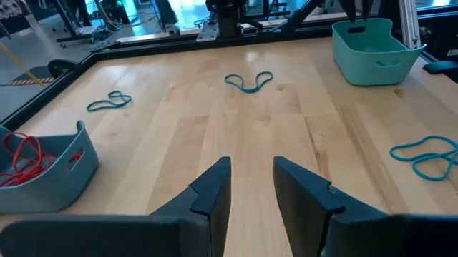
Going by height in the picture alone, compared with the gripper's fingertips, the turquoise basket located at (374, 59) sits higher.
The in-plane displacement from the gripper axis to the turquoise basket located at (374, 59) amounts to 195mm right and 39mm up.
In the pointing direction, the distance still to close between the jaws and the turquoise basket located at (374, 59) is 249mm.
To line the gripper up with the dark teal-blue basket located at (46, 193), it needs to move 197mm left.
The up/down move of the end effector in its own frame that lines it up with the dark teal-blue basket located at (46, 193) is 84mm down.
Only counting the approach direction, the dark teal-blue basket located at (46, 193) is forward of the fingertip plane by 99mm.
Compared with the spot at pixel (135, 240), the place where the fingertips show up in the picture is higher.
